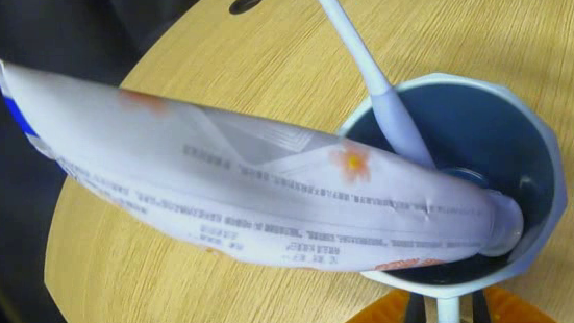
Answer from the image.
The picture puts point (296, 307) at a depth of 21 centimetres.
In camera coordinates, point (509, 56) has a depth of 22 centimetres.
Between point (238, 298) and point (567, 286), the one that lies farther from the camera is point (238, 298).
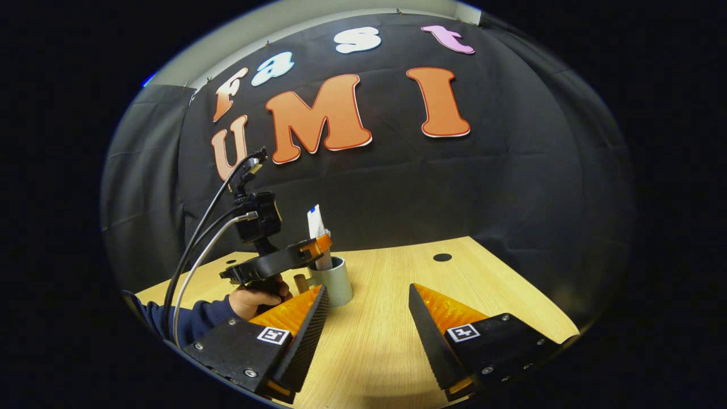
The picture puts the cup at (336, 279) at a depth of 32 centimetres.
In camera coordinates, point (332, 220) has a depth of 63 centimetres.
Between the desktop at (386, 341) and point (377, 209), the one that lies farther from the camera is point (377, 209).
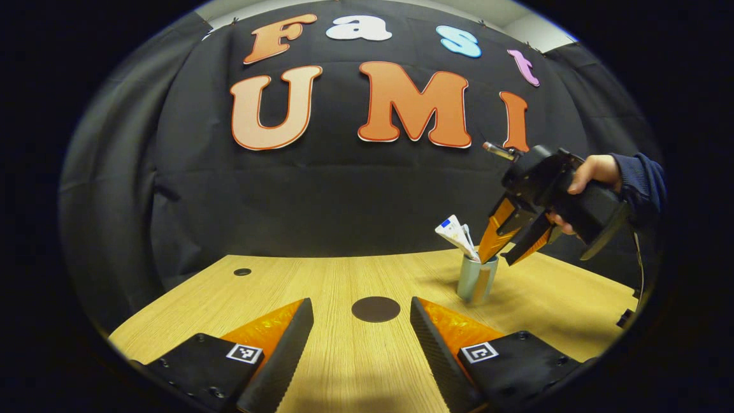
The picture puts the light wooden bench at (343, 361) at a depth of 21 centimetres.
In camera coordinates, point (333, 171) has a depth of 60 centimetres.
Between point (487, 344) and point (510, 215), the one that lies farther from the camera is point (510, 215).
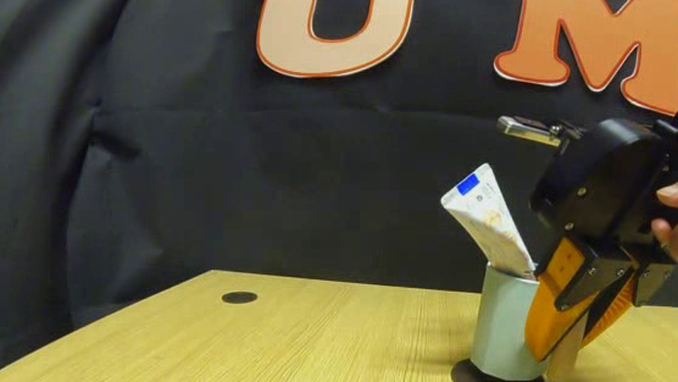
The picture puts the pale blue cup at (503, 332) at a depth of 30 centimetres.
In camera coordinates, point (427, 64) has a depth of 62 centimetres.
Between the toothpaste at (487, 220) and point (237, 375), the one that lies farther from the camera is point (237, 375).
